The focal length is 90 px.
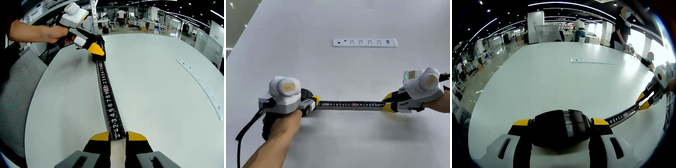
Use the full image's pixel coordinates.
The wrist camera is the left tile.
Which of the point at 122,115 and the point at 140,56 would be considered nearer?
the point at 122,115

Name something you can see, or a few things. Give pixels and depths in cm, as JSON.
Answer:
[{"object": "thin dark blade", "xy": [108, 104], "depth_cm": 14.0}]

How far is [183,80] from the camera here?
194 mm

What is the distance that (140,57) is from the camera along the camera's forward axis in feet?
0.93

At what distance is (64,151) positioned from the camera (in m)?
0.10

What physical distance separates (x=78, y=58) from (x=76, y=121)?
0.26 m

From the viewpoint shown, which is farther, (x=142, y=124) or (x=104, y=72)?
(x=104, y=72)

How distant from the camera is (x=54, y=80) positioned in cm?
24.2

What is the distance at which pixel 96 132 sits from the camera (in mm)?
130

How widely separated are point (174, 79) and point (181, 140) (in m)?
0.17

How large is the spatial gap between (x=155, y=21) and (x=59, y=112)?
17.925 feet

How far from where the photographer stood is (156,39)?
475 mm

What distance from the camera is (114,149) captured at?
4.20 inches

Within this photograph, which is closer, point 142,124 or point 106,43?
point 142,124

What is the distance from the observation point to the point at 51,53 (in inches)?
35.68

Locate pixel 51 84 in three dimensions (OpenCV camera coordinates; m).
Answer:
(-0.201, -0.004, 0.233)

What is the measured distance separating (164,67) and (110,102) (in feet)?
0.73

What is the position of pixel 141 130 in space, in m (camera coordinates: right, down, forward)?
(0.050, 0.081, 0.124)
